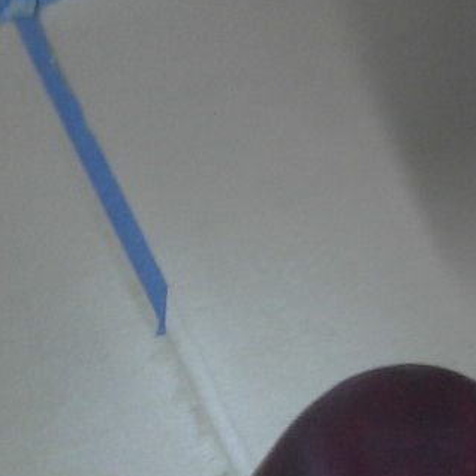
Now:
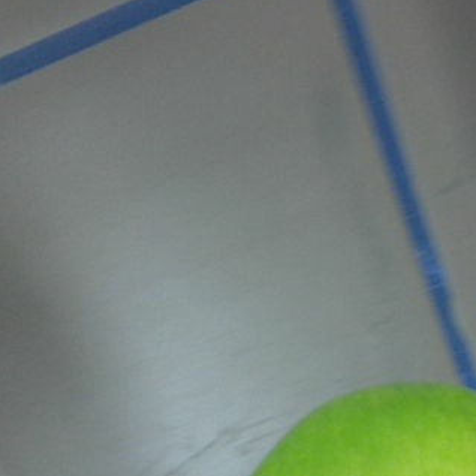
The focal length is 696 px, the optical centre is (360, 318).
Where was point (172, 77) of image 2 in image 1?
out of view
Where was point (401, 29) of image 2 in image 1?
out of view
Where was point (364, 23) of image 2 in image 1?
out of view
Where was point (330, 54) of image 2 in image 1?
out of view
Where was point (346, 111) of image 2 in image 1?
out of view
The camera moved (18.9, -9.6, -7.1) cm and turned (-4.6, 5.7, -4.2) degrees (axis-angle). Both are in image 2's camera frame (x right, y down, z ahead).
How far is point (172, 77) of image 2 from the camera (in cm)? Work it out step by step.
Same point in image 1: out of view, so can't triangulate
Depth ≈ 30.9 cm
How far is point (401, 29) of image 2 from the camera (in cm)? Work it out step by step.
Same point in image 1: out of view, so can't triangulate
Depth ≈ 30.9 cm
